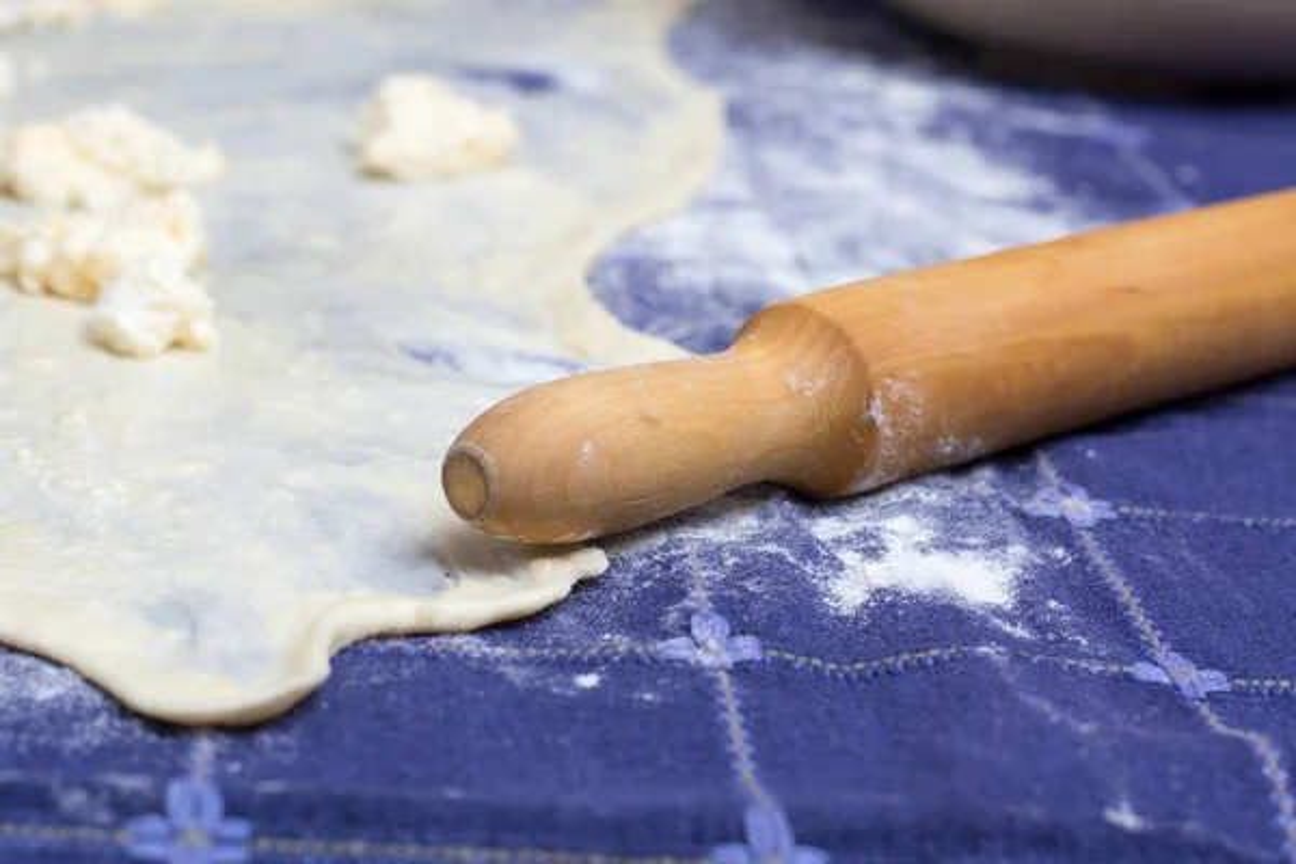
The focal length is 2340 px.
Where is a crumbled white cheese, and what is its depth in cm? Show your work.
Position in the image: (428, 132)
Edges: (357, 128), (517, 137)
Size in pixels = √((517 - 357)² + (137 - 128)²) = 160 px
True size ≈ 5.2 cm
Depth = focal length · true size / size in pixels = 2340 · 5.2 / 160 = 76.0 cm
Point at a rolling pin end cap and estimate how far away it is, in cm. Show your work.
Position in the image: (469, 482)
Edges: (461, 443), (478, 523)
Size in pixels = √((478 - 461)² + (523 - 443)²) = 82 px
True size ≈ 1.7 cm
Depth = focal length · true size / size in pixels = 2340 · 1.7 / 82 = 48.5 cm
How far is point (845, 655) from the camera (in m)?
0.50
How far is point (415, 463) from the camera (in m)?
0.56
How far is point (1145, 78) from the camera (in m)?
0.97
